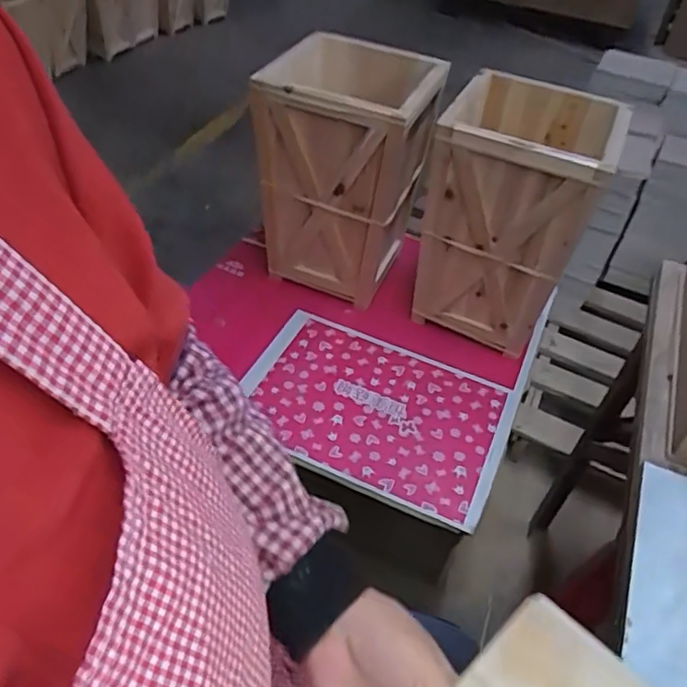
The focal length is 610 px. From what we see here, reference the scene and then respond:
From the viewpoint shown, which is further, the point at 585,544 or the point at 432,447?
the point at 585,544

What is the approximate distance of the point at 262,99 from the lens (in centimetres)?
90.2

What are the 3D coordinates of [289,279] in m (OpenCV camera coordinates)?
(-0.102, -0.121, 1.144)

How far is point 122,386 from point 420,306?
0.902 m

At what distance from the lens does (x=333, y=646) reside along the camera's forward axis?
14.33 inches

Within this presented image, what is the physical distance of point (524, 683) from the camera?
1.265 feet

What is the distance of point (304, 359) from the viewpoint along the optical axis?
102.2cm

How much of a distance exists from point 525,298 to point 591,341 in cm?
80.0

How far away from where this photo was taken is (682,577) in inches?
19.94

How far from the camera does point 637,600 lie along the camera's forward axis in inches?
18.96

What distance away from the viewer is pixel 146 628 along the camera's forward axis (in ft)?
0.599

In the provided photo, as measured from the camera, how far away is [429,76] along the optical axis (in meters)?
0.995

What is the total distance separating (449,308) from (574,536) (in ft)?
1.920

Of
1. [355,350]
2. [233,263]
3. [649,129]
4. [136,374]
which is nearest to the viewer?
[136,374]

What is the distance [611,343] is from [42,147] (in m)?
1.649

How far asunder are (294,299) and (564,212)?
1.718 ft

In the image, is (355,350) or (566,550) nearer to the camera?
(355,350)

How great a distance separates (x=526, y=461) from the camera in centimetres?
140.4

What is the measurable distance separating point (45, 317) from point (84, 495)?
59 mm

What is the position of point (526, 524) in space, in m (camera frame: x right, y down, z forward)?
(0.397, 0.394, 1.316)

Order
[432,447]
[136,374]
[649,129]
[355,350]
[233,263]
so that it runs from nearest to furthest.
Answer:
[136,374] → [432,447] → [355,350] → [233,263] → [649,129]

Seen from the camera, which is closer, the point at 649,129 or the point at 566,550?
the point at 566,550

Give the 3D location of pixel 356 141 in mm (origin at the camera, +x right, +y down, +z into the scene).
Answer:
(19, -297, 895)
